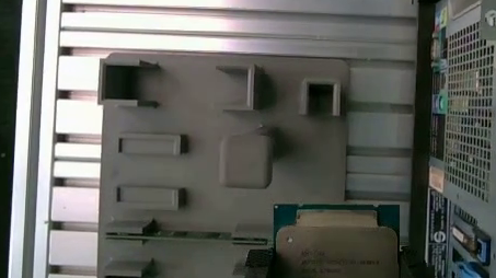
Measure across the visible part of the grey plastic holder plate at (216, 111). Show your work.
Physical size ≈ 21.7 cm
Edges: (101, 168), (345, 175)
Size in the image = √((345 - 101)² + (175 - 168)²) = 244 px
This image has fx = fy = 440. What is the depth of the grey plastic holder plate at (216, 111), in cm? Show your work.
Depth = focal length × physical size / size in the image = 440 × 21.7 / 244 = 39.1 cm
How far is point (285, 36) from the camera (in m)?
0.395
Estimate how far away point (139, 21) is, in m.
0.396
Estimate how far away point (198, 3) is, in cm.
39.5
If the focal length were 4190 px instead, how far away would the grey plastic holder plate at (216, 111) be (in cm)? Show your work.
Depth = focal length × physical size / size in the image = 4190 × 21.7 / 244 = 372.6 cm
